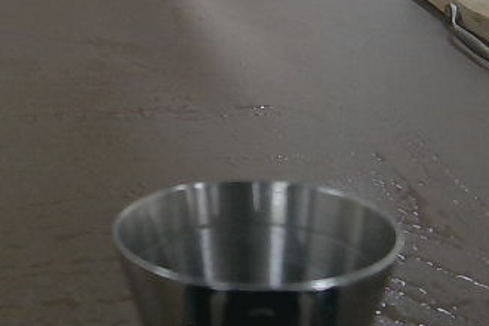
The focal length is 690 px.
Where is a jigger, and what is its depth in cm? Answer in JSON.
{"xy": [208, 240], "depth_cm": 18.3}
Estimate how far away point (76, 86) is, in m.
0.413
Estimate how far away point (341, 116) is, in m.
0.399
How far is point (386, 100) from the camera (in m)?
0.419
